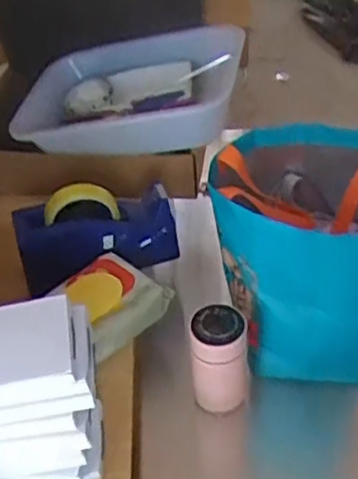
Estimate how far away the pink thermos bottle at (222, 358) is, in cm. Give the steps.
Endpoints: (216, 304), (222, 413)
Physical span ≈ 12.6 cm
Span in the image = √((222 - 216)² + (413 - 304)²) = 109 px
Focal length ≈ 640 px
Depth = focal length × physical span / span in the image = 640 × 12.6 / 109 = 74.0 cm
